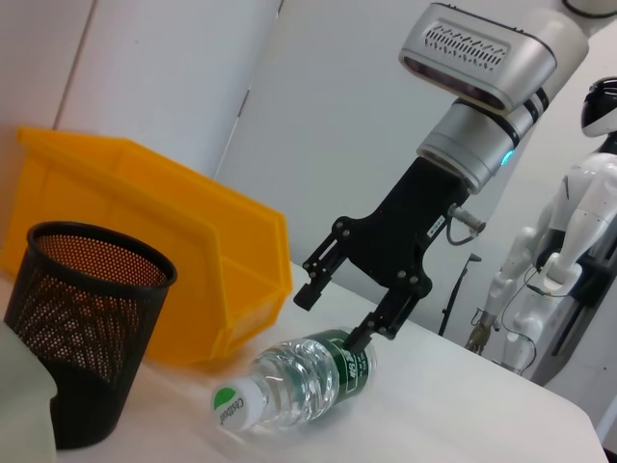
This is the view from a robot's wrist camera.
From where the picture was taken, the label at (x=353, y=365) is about 18.1 inches away.
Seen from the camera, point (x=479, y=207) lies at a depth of 32.0 inches.
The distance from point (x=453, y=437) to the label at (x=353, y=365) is 5.7 inches.
